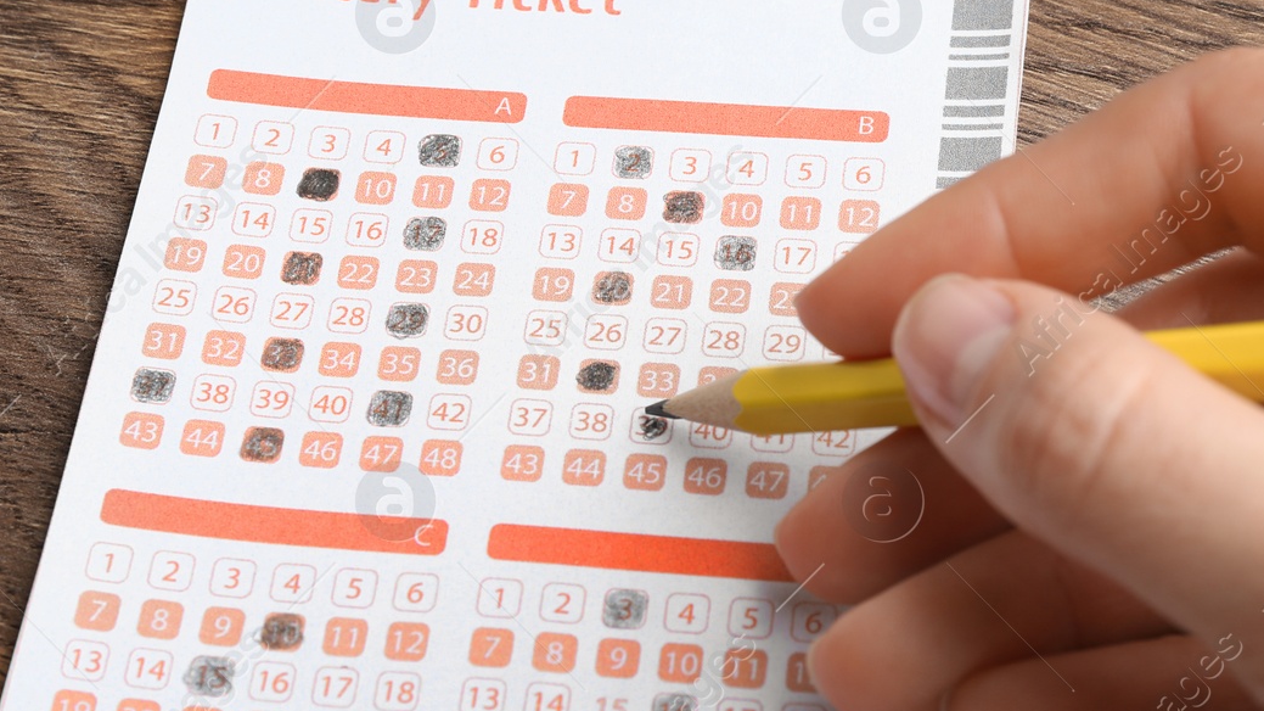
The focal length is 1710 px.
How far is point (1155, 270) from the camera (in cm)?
18.1
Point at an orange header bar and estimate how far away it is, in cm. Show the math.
Position in the image: (270, 525)
Edges: (100, 509), (442, 541)
Size in pixels = √((442 - 100)² + (541 - 509)²) = 343 px
True size ≈ 3.6 cm
Distance = focal length × true size / size in pixels = 1710 × 3.6 / 343 = 17.9 cm
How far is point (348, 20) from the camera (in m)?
0.200
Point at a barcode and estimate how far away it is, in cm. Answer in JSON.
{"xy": [983, 50], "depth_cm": 19.2}
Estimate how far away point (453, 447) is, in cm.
17.9
